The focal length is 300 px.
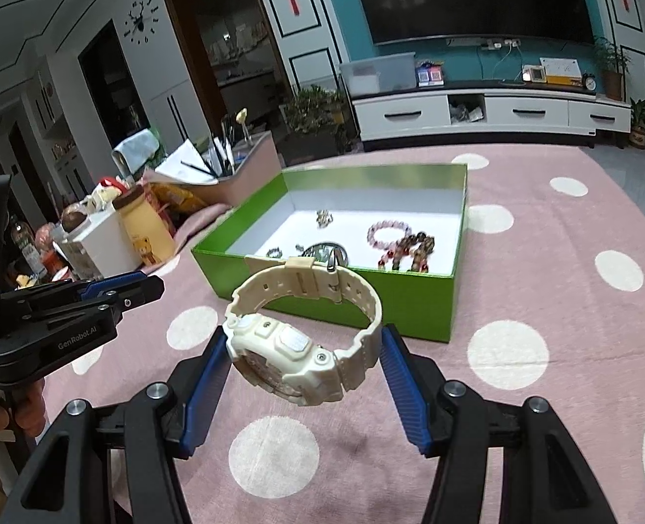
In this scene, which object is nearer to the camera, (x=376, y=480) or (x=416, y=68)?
(x=376, y=480)

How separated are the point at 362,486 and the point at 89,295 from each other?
0.232m

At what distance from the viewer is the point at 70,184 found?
3034mm

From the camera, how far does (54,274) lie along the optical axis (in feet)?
1.730

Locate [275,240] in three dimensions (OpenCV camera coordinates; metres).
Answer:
(-0.067, -0.030, 0.432)

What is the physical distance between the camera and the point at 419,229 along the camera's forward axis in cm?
36.5

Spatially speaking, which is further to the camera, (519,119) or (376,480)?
(519,119)

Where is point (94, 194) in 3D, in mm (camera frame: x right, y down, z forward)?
(-578, -169, 594)

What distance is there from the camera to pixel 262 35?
3.173m

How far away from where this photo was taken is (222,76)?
331.9 cm

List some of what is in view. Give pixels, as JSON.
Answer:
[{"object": "box", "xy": [332, 300]}, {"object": "cream wristwatch", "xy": [303, 327]}]

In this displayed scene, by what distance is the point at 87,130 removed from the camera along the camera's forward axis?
2596mm

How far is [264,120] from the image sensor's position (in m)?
3.556

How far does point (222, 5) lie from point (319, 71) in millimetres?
2658

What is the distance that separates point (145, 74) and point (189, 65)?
61.9 cm

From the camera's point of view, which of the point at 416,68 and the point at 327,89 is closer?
the point at 416,68

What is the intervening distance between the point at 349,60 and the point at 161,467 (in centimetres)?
230.0

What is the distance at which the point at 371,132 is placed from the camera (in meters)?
1.826
